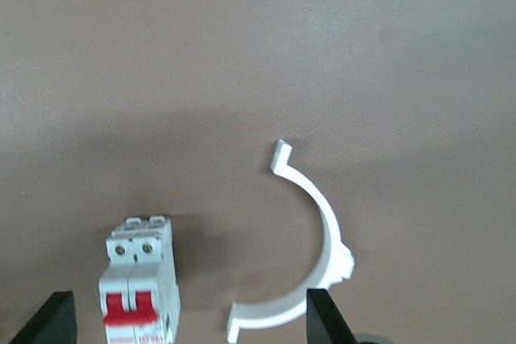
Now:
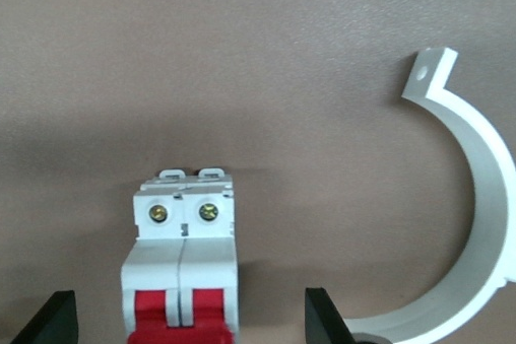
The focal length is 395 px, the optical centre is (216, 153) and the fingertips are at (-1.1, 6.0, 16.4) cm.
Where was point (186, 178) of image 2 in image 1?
[141, 223]
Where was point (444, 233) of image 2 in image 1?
[306, 249]
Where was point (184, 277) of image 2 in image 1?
[131, 285]
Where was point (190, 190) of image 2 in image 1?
[138, 235]
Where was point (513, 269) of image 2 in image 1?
[340, 271]
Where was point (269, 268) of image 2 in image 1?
[200, 273]
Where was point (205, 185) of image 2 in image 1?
[148, 231]
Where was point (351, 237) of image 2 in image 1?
[248, 253]
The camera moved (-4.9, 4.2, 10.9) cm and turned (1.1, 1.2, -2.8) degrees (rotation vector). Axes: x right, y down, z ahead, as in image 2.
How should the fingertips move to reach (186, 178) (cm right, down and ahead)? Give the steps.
Match in image 1: (141, 223)
Lens distortion: small
Corrected for the turn = (141, 223) rotated by (-1.1, -1.2, 2.8) degrees = (129, 227)
Shift in x = 129 - 186 = -57 px
Pixels from centre = 129 - 216 = -87 px
Depth = (focal length * move right - pixels from centre * move ahead) / shift = (395 * (-4.9) - (-87) * 10.9) / (-57) = (-1935.5 - (-948.3)) / (-57) = -987.2 / (-57) = 17.3 cm
Right of the camera = (x - centre x) * depth / focal length = (186 - 216) * 17.3 / 395 = -1.3 cm
Down from the camera = (y - centre y) * depth / focal length = (178 - 153) * 17.3 / 395 = 1.1 cm
From the fingertips = (right, down, depth) - fingertips = (-1.3, 1.1, 17.3) - (-1.1, 6.0, 16.4) = (-0.2, -4.9, 0.9) cm
Between the fingers? no
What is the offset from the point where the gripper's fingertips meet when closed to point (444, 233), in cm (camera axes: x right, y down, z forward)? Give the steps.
Match in image 1: (306, 249)
Lens distortion: small
Corrected for the turn = (306, 249) rotated by (-1.1, -1.2, 2.8) degrees = (293, 261)
Shift in x = 293 - 444 = -151 px
Pixels from centre = 293 - 216 = 77 px
Depth = (focal length * move right - pixels from centre * move ahead) / shift = (395 * (-4.9) - 77 * 10.9) / (-151) = (-1935.5 - 839.3) / (-151) = -2774.8 / (-151) = 18.4 cm
Right of the camera = (x - centre x) * depth / focal length = (444 - 216) * 18.4 / 395 = 10.6 cm
Down from the camera = (y - centre y) * depth / focal length = (233 - 153) * 18.4 / 395 = 3.7 cm
From the fingertips = (right, down, depth) - fingertips = (10.6, 3.7, 18.4) - (-1.1, 6.0, 16.4) = (11.7, -2.3, 2.0) cm
Between the fingers? no
